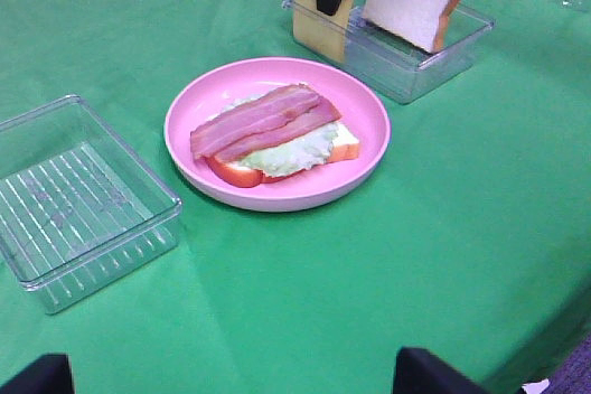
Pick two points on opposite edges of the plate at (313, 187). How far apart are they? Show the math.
Physical size ≈ 20.8 cm
Edges: (165, 134), (388, 134)
Apparent size = 388 - 165 = 223 px
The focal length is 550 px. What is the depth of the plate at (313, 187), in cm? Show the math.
Depth = focal length · physical size / apparent size = 550 · 20.8 / 223 = 51.3 cm
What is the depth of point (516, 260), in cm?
44.7
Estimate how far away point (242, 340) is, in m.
0.407
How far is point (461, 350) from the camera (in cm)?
39.7
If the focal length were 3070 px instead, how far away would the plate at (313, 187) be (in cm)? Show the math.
Depth = focal length · physical size / apparent size = 3070 · 20.8 / 223 = 286.3 cm
